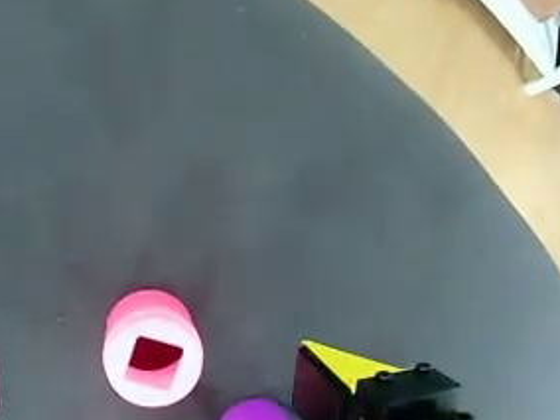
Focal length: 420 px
* **camera range to the spot at x=389, y=413:** 2.8 inches
* **camera range to the spot at x=4, y=308:** 6.1 inches
* **camera range to the spot at x=385, y=91:** 9.0 inches
* **camera range to the spot at x=255, y=117:** 8.0 inches
